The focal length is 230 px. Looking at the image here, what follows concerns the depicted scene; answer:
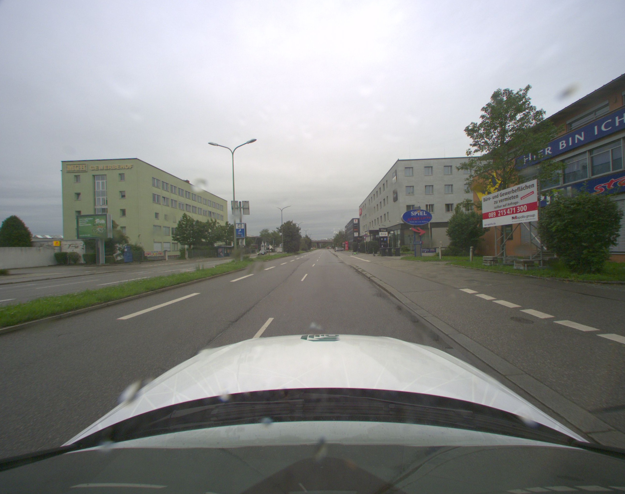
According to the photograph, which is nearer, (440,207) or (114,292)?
(114,292)

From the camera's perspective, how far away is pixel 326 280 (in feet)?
37.0

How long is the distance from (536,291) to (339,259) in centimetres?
2528

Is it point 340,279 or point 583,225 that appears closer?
point 583,225

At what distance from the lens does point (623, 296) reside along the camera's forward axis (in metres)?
5.09

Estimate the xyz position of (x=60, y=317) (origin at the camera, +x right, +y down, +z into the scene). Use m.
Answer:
(-5.79, 1.61, 5.28)

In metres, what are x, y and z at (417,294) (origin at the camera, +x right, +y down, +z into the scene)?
(3.01, 1.43, 6.99)

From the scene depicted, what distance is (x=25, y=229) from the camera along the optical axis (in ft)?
97.4

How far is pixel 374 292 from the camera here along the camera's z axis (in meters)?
7.69

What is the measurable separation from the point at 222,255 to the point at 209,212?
2438cm

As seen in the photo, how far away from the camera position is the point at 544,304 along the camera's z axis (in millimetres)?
5116

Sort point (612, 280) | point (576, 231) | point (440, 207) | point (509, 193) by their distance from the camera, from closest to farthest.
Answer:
point (612, 280) → point (576, 231) → point (509, 193) → point (440, 207)

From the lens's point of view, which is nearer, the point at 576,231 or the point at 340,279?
the point at 576,231

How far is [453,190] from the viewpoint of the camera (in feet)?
126

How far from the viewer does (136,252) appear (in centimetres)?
3113

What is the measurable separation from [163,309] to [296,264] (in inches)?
636

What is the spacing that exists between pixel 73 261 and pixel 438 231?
51.8m

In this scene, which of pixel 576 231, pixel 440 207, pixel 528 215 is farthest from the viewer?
pixel 440 207

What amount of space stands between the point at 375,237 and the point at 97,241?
169ft

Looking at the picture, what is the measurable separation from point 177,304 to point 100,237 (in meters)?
29.7

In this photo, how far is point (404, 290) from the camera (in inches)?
297

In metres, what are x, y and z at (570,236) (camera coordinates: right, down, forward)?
(7.85, -0.29, 7.23)

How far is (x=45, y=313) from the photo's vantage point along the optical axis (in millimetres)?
5118
